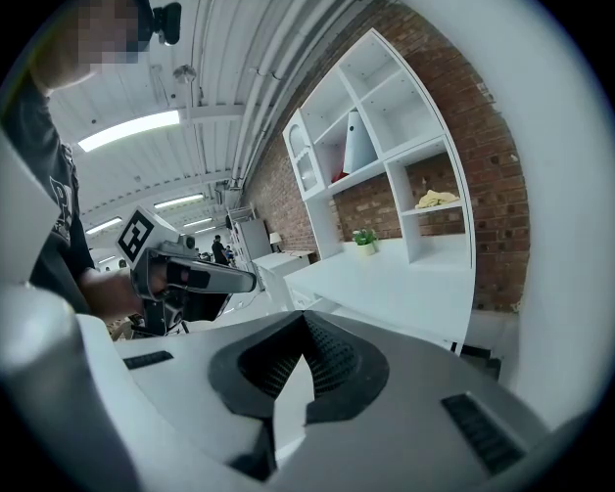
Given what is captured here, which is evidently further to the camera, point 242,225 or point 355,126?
point 242,225

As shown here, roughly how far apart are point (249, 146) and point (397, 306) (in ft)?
8.656

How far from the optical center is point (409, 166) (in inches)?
27.73

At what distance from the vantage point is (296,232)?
2.143 metres

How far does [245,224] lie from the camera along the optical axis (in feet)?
9.540

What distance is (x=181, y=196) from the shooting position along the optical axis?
10.233 ft

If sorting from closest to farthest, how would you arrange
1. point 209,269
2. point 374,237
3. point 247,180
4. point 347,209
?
point 209,269, point 374,237, point 347,209, point 247,180

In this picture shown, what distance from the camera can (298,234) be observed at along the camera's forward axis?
2.113 metres

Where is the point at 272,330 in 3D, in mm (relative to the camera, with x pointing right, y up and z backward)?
(-20, -49, -78)

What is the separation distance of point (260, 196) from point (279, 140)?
1.437 meters

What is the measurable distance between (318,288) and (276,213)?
2041 mm

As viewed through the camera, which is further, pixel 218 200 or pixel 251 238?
pixel 218 200

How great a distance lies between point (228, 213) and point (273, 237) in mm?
1561

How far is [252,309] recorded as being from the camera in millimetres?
2287

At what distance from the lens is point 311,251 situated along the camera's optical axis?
1888mm

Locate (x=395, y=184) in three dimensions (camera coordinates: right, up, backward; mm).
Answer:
(398, 276, -580)

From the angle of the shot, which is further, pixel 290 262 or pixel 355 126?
pixel 290 262

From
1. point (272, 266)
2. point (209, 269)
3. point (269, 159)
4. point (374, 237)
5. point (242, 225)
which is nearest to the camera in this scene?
point (209, 269)

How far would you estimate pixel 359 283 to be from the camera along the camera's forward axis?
2.140 feet

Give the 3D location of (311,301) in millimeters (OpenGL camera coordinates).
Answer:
(25, -309, -790)

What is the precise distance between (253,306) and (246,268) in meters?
1.126

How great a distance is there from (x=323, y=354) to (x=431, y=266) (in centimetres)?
69.5

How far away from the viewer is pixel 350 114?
1.909 ft
